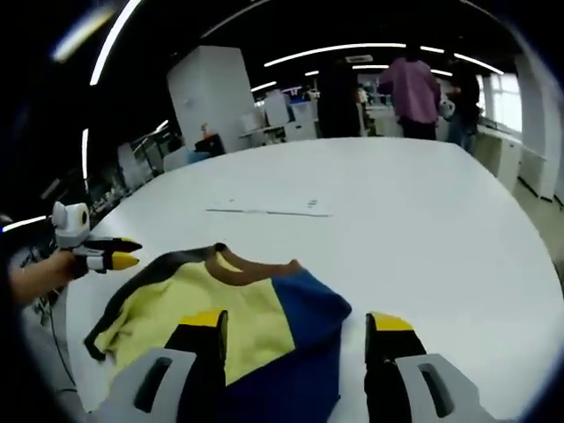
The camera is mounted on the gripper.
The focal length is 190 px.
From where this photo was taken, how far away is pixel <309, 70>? 161.7 inches
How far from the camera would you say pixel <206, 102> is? 82.8 inches
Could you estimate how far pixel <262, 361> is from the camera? 4.9 inches
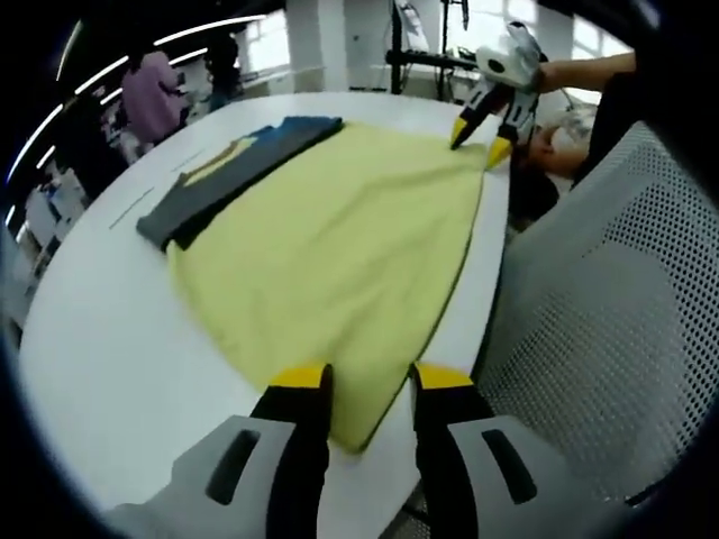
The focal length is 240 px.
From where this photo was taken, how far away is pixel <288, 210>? 8.0 inches
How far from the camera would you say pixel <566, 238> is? 4.5 inches
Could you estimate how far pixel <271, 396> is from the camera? 3.1 inches
